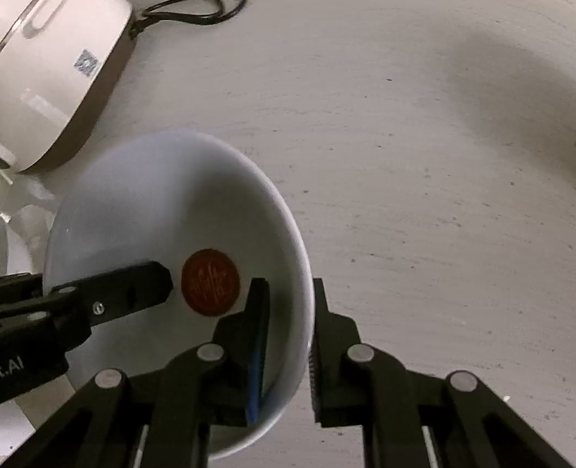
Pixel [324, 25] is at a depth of 26.2 cm.
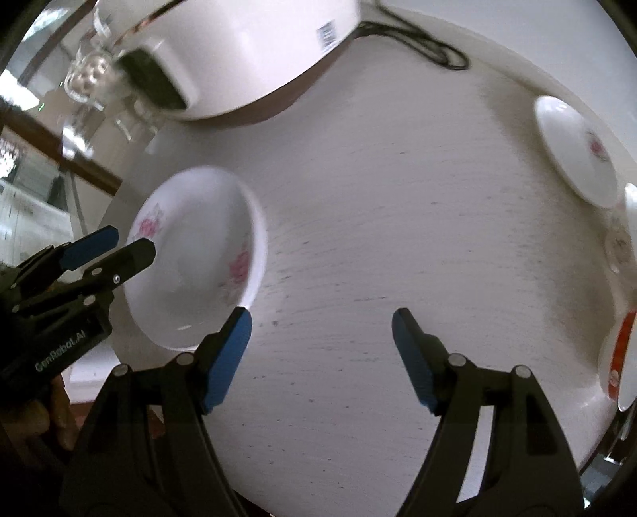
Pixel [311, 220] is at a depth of 18.5 cm.
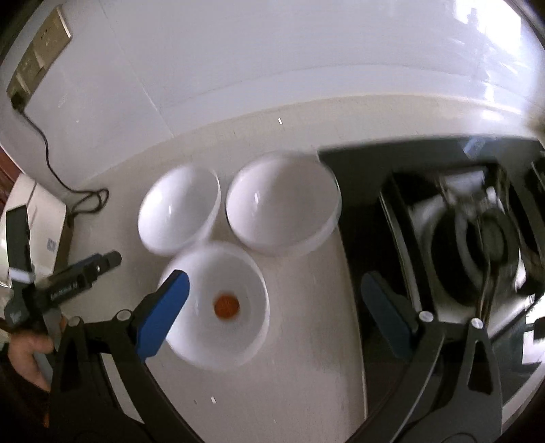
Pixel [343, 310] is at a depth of 20.1 cm.
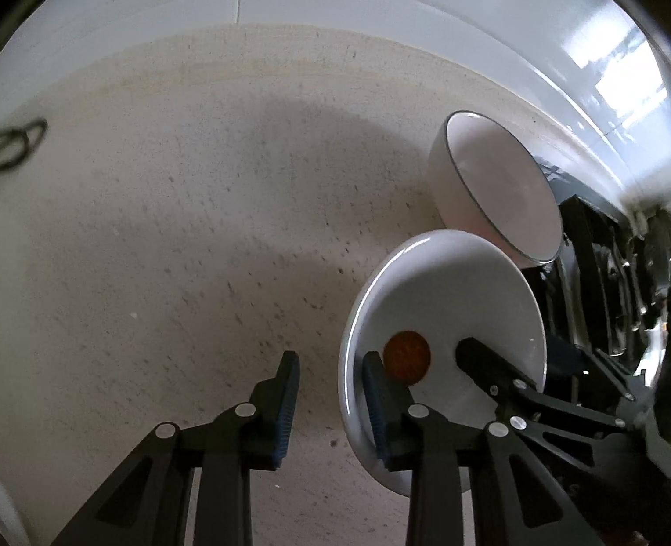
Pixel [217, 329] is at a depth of 13.0 cm.
